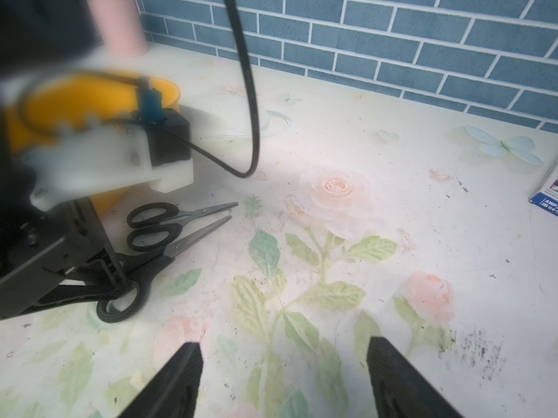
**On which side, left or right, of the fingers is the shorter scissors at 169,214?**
left

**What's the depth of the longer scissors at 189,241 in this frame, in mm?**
255

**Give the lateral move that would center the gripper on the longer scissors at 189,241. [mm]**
left 97

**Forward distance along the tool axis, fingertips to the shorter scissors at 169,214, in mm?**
180

